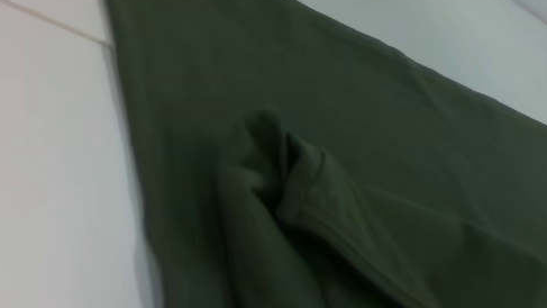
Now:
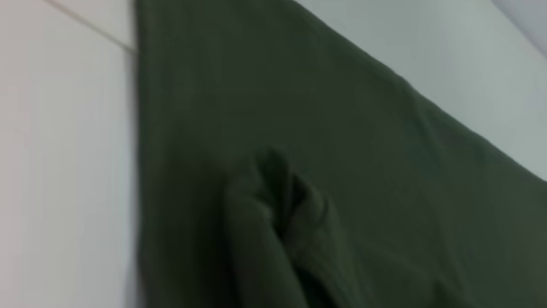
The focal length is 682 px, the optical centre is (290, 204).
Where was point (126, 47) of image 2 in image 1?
[103, 43]
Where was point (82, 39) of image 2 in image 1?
[56, 39]
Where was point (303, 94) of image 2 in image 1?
[293, 71]
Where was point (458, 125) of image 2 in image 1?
[461, 87]
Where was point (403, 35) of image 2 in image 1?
[388, 11]
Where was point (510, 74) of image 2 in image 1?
[506, 38]
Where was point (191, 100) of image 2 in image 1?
[177, 84]
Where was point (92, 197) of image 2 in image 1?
[87, 181]
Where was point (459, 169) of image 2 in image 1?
[469, 127]
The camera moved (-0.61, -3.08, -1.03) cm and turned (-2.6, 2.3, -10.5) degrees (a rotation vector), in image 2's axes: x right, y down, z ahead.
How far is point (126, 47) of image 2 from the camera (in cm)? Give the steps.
In image 1: (103, 43)
Lens distortion: small
Without the rotation = (103, 43) rotated by (2.6, -2.3, 10.5) degrees = (107, -27)
Disparity in y = -27 - 47 = -74 px
Pixels from centre = -27 - 204 = -231 px
Depth = (focal length × move down - pixels from centre × move ahead) / disparity = (682 × (-3.08) - (-231) × (-1.03)) / (-74) = (-2100.56 - 237.93) / (-74) = -2338.49 / (-74) = 31.6 cm
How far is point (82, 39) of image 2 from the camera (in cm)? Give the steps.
In image 1: (56, 39)
Lens distortion: small
Without the rotation = (56, 39) rotated by (2.6, -2.3, 10.5) degrees = (60, -40)
Disparity in y = -40 - 39 = -79 px
Pixels from centre = -40 - 204 = -244 px
Depth = (focal length × move down - pixels from centre × move ahead) / disparity = (682 × (-3.08) - (-244) × (-1.03)) / (-79) = (-2100.56 - 251.32) / (-79) = -2351.88 / (-79) = 29.8 cm
